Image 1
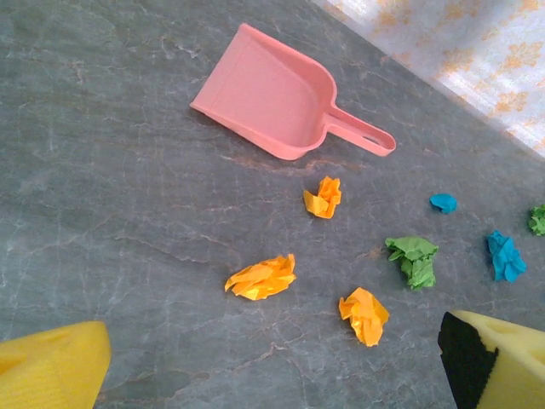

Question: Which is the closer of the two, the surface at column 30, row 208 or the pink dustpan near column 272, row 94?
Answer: the surface at column 30, row 208

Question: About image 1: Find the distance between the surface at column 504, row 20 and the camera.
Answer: 489 mm

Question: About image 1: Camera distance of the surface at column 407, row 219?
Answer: 397 mm

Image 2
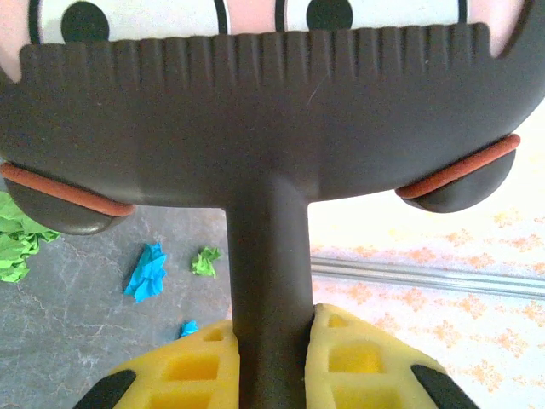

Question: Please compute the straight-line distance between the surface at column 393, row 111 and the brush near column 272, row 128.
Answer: 25 mm

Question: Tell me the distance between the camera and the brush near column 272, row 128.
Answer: 68 mm

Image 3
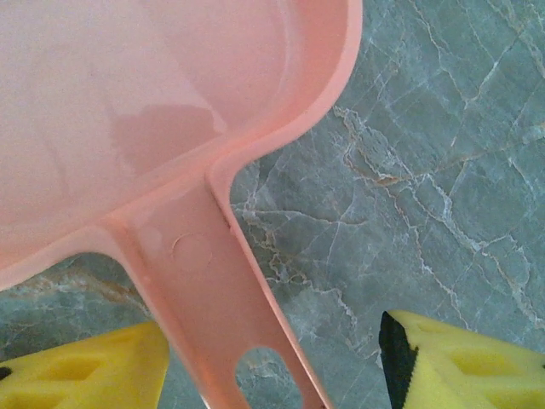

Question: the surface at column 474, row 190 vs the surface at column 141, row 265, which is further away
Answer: the surface at column 474, row 190

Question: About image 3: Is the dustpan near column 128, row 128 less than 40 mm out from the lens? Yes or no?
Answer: no

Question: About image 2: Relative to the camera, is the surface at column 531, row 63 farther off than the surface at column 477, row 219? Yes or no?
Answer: no

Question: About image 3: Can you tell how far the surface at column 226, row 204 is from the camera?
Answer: 77 mm

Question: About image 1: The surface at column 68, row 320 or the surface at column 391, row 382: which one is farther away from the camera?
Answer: the surface at column 391, row 382

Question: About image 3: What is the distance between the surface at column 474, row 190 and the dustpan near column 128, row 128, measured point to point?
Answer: 132 mm

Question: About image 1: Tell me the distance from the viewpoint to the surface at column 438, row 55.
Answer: 551 mm

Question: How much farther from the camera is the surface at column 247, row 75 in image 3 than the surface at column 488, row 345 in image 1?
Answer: 33 mm

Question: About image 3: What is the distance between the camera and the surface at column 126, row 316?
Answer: 108 mm

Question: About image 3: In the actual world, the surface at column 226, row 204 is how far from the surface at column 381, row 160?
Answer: 72 mm

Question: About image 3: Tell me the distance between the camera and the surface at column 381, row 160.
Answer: 124 mm

